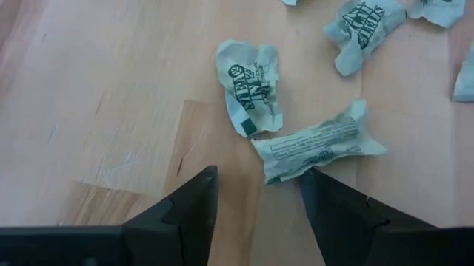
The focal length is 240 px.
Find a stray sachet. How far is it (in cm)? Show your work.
Location: (335, 140)
Edges: (263, 161), (364, 128)
Size in pixels = √((364 - 263)² + (161 - 128)²) = 106 px
Physical size ≈ 5.1 cm
Depth = focal length × physical size / size in pixels = 240 × 5.1 / 106 = 11.5 cm
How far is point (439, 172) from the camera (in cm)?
11.3
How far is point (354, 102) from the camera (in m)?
0.119
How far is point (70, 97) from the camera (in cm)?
11.7
